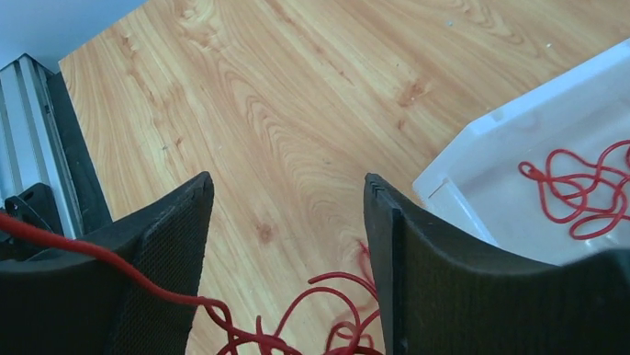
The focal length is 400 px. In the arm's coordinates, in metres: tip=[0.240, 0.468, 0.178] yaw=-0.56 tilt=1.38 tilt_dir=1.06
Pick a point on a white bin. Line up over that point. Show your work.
White bin: pixel (628, 92)
Where the gripper would land: (353, 266)
Offset right in the image ≈ 0.203 m
Offset up in the image ≈ 0.102 m
Image right, in the arm's axes = (cos(yaw), sin(yaw)) = (cos(-0.56), sin(-0.56)) = (0.847, -0.531)
Image up, in the arm's axes = (-sin(yaw), cos(yaw)) = (0.531, 0.847)
Move = offset right · image right + offset up · image up = 0.203 · (0.847, -0.531) + 0.102 · (0.531, 0.847) = (0.226, -0.021) m
Target = tip + move = (0.240, 0.468) + (0.226, -0.021) = (0.466, 0.447) m
Distance to move = √(0.226² + (-0.021)²) = 0.227 m
Lined up before moving (within 0.02 m)? 0.227 ≥ 0.02, so no
